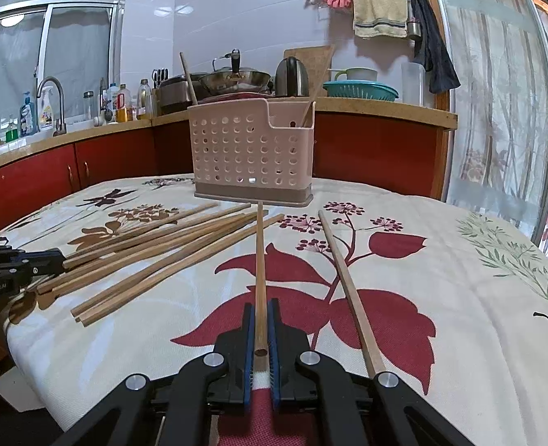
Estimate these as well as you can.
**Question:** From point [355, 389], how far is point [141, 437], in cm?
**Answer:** 6.5

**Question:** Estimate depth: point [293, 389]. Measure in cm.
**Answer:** 6.1

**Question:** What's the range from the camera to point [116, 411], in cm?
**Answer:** 4.3

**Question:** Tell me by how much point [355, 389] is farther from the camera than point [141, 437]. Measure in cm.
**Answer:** 2.3

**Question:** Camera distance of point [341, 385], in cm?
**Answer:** 5.9

